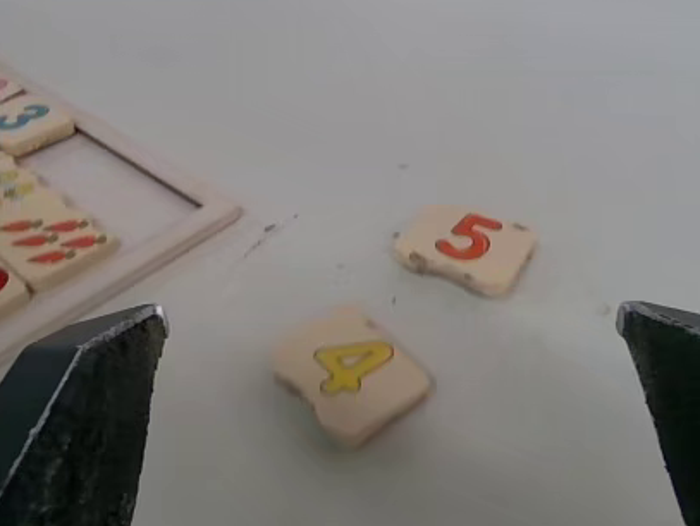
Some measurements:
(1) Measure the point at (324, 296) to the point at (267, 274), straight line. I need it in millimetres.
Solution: 19 mm
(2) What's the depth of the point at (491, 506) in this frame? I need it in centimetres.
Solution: 13.6 cm
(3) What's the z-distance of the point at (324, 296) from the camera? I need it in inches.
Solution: 7.2 in
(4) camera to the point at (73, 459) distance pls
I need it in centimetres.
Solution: 6.7 cm
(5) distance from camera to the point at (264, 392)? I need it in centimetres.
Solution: 16.0 cm
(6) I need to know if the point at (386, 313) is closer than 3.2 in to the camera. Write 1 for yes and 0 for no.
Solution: 0
